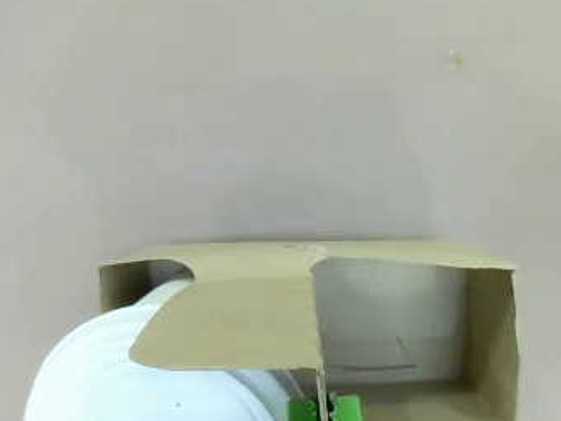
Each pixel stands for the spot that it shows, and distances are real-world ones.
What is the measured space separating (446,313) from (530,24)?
0.210 meters

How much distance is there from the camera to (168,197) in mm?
377

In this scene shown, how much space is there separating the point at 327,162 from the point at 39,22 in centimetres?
22.0

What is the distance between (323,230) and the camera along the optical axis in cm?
37.5

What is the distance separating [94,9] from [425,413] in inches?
13.11

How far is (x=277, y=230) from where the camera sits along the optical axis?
0.376 m

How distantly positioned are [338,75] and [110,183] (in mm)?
161

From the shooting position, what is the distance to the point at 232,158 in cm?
37.8

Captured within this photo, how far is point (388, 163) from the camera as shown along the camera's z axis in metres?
0.379

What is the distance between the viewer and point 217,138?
37.9 centimetres

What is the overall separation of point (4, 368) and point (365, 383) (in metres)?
0.241

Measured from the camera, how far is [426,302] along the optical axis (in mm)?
367

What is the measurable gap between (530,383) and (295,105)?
24.1 cm

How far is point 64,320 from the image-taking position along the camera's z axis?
371 millimetres

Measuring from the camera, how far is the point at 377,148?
0.379 m

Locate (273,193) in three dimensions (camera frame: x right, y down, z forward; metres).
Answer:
(-0.004, -0.011, 0.377)

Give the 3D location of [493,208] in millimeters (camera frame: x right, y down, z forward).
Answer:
(138, -3, 377)

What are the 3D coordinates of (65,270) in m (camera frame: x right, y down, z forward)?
(-0.139, 0.036, 0.373)
